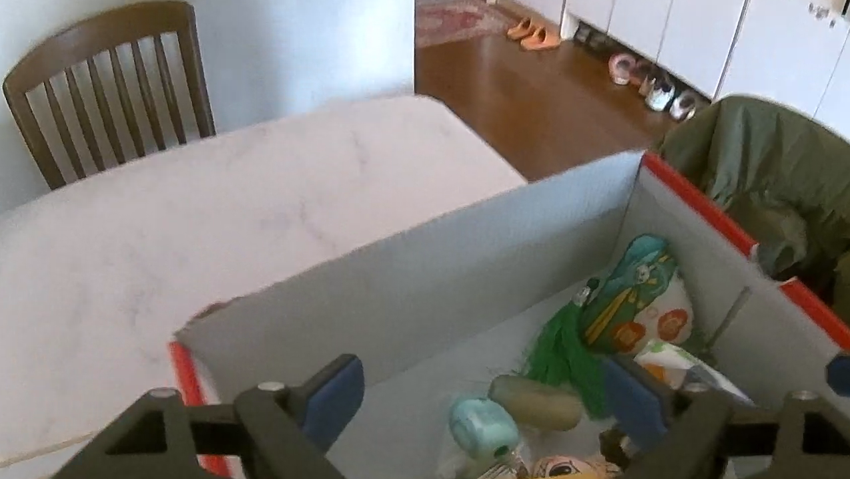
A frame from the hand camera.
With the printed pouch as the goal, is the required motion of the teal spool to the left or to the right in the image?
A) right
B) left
A)
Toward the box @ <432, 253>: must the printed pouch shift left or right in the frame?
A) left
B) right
A)
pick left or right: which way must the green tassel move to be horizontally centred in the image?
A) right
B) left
B)
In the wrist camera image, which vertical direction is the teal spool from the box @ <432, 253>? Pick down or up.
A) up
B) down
B)
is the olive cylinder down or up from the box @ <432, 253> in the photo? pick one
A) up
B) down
B)
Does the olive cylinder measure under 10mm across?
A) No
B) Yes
A)
